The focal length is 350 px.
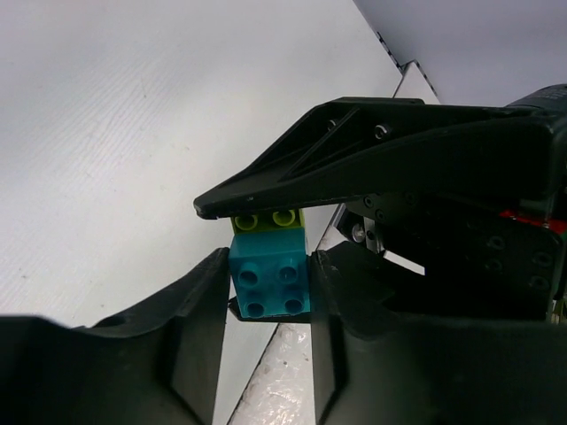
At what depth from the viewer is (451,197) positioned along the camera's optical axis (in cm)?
13.5

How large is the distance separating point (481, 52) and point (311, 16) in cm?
31.4

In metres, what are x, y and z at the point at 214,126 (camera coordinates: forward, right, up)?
(0.406, -0.076, 0.108)

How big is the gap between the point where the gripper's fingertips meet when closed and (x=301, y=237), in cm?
1.8

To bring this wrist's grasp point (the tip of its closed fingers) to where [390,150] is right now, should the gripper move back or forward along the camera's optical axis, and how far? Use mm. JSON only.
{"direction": "back", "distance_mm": 38}

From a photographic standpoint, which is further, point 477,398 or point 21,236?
point 21,236

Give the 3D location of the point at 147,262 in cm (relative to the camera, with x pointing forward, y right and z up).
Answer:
(35.2, -13.5, -4.5)

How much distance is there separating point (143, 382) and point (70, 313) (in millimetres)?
307

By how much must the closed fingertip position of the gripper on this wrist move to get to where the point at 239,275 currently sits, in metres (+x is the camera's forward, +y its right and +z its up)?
(-0.013, -0.010, -0.006)

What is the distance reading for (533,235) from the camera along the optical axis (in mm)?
114

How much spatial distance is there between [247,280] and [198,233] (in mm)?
258

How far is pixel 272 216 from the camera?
150 millimetres

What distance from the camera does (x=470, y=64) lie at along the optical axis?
0.616 meters

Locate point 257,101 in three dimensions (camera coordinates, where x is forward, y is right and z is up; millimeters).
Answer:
(443, -29, 150)

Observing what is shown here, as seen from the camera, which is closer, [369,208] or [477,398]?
[477,398]

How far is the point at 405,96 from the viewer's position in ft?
2.078

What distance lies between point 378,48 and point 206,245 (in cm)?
46.7

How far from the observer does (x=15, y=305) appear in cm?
28.6

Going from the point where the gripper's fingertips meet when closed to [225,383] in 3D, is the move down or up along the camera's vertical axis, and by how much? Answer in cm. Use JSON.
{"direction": "down", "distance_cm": 17.4}

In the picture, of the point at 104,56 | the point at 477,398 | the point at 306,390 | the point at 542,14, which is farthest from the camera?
the point at 542,14

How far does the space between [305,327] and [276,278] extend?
35.4 cm

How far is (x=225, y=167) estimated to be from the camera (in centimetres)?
41.1

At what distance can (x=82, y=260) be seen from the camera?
0.318m

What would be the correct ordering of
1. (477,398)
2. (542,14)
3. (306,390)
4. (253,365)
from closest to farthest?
(477,398) < (253,365) < (306,390) < (542,14)

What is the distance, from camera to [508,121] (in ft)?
0.304

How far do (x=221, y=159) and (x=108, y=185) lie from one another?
0.129m

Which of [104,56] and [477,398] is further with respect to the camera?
[104,56]
